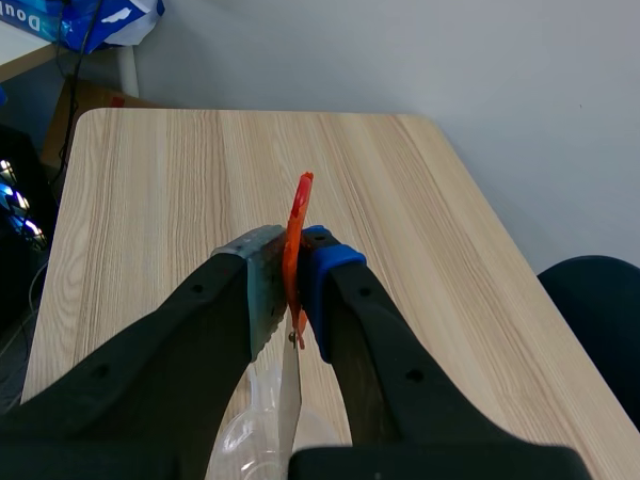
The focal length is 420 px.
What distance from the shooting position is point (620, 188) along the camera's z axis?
716 mm

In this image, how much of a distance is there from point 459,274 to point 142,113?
0.519 meters

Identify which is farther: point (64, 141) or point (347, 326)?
point (64, 141)

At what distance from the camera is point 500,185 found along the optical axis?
2.610ft

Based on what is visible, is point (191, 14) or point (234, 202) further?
point (191, 14)

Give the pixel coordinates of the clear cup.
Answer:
(253, 437)

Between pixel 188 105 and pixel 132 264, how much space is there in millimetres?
572

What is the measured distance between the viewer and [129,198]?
52.7 centimetres

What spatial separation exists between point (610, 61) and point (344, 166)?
1.409 ft

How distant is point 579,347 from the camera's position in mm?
498

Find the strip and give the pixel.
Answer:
[291,387]

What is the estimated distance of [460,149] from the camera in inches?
30.66

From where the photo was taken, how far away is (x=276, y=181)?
592mm

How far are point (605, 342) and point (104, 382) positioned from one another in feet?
1.939

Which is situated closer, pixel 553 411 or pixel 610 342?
pixel 553 411

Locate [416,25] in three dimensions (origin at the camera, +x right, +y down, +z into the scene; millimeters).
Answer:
(157, -350, 663)

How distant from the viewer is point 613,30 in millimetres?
573

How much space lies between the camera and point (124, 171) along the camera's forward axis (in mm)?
555

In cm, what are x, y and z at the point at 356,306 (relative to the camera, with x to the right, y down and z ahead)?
(0.7, 1.3, 8.4)
